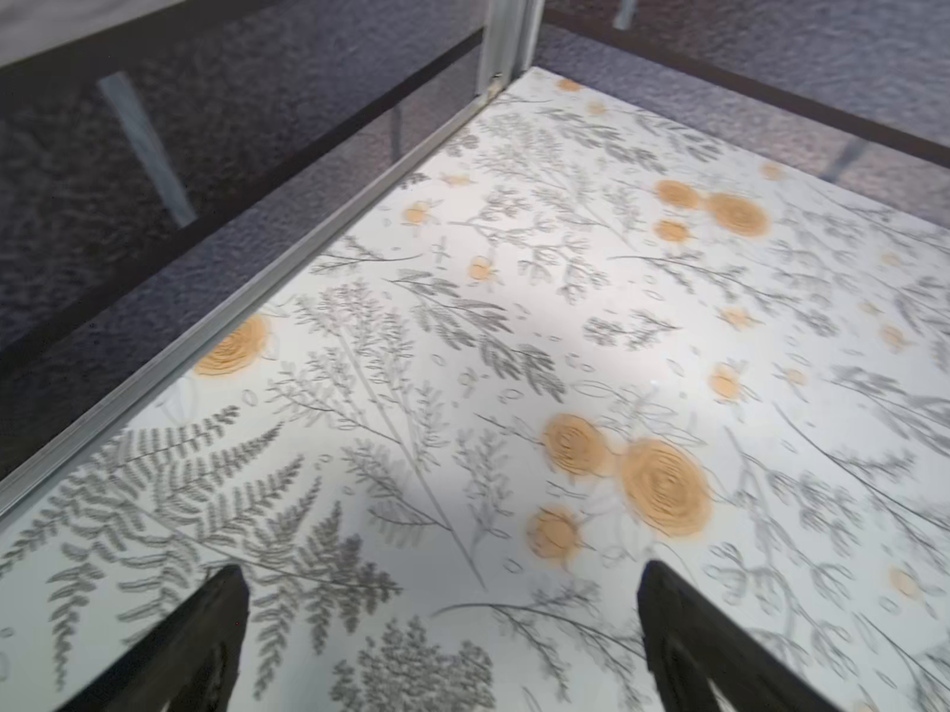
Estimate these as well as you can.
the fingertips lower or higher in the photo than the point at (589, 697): higher
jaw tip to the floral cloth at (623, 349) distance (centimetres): 16.1
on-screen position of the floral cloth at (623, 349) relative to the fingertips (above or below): above
